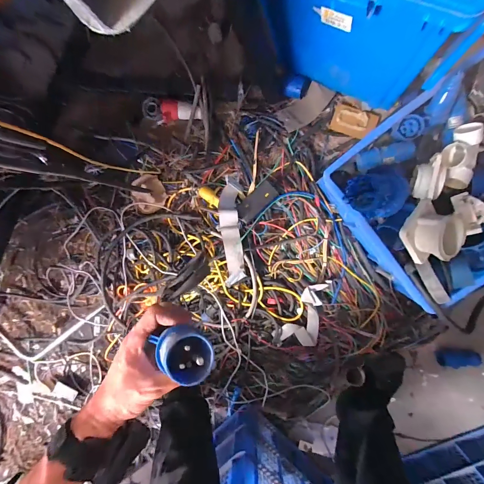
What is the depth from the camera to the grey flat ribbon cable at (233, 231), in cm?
80.6
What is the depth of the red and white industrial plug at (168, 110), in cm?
84.9
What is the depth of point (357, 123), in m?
0.809
